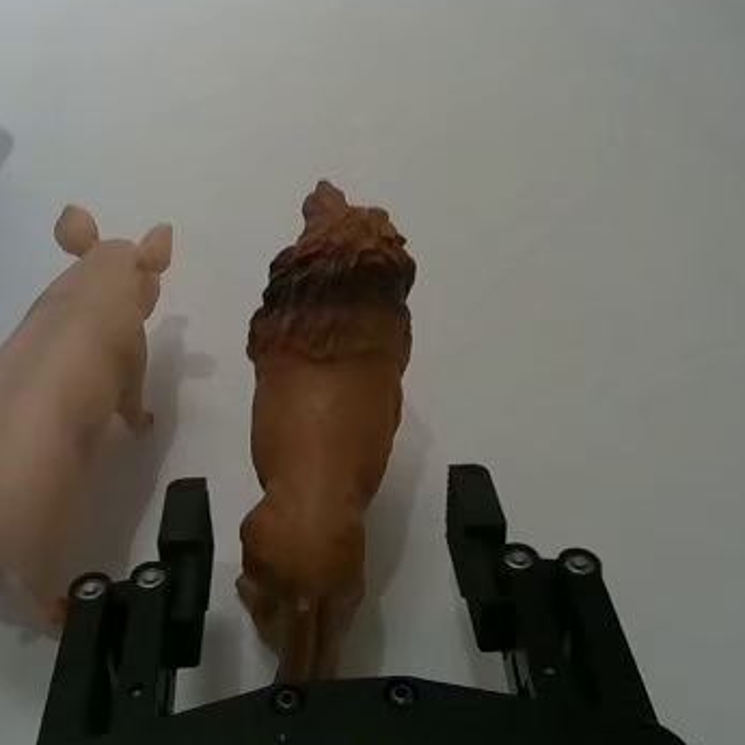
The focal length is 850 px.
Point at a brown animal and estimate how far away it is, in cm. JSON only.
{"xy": [331, 327], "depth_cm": 16.5}
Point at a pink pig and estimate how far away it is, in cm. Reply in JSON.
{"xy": [9, 463], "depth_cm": 15.6}
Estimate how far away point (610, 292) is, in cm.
25.7
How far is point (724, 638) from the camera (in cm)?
18.2
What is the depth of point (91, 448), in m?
0.175
